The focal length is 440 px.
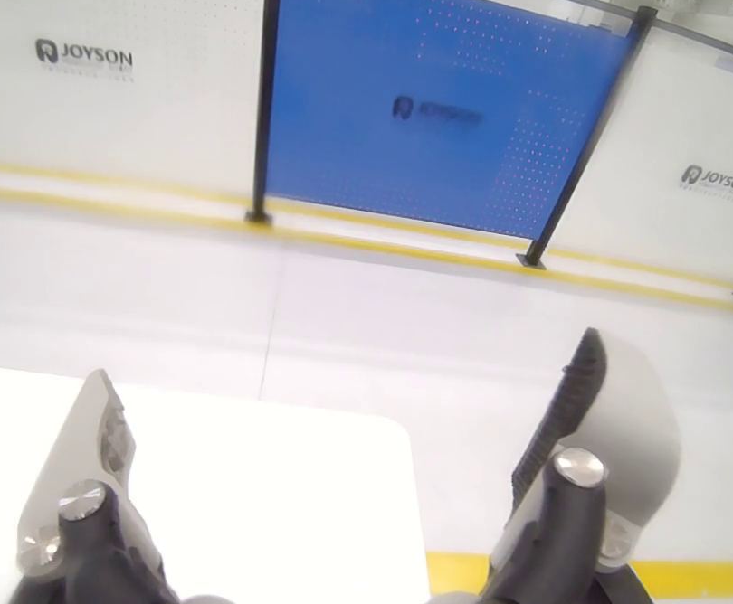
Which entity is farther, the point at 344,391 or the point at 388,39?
the point at 388,39

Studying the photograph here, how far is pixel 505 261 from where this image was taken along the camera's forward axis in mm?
2307

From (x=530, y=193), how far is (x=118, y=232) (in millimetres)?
1950

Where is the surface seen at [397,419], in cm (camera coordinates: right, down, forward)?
(9.3, 37.6, 136.0)

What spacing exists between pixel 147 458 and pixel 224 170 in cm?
194.2

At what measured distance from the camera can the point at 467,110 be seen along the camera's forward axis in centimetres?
202.1

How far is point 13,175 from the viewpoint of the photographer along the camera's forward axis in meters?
2.042

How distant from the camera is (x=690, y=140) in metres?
2.160

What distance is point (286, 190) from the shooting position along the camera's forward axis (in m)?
2.157

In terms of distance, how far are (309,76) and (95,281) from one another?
1208mm

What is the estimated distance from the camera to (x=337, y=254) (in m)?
2.037

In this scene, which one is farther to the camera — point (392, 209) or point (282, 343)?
point (392, 209)

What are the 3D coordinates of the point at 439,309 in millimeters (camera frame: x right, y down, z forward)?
(298, 40, 1866)

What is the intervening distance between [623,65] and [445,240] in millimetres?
1052

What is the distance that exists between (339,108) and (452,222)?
789 mm

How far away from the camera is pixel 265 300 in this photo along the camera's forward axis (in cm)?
169.8

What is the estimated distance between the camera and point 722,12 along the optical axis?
197.1 centimetres

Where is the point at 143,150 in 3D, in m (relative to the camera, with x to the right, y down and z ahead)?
(-1.048, -0.704, 2.034)

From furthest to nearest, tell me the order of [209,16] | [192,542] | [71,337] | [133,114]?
[133,114] → [209,16] → [71,337] → [192,542]

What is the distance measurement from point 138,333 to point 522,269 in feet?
5.906

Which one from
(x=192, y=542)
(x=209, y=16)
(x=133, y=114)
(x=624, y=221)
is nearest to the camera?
(x=192, y=542)

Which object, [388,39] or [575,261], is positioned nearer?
[388,39]

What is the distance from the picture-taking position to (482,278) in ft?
6.999
